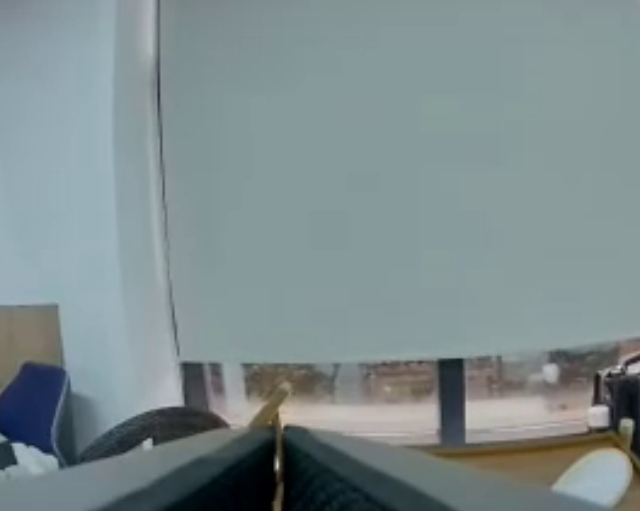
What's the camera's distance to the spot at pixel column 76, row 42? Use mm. 1093 millimeters.
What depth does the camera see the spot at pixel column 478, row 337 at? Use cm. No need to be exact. 99 centimeters.
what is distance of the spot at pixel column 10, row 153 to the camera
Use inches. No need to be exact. 47 inches.
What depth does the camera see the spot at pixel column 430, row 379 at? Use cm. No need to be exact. 126 centimeters.
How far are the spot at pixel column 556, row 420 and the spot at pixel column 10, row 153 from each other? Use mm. 2333 millimeters.
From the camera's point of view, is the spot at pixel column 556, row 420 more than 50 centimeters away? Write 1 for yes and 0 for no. 1
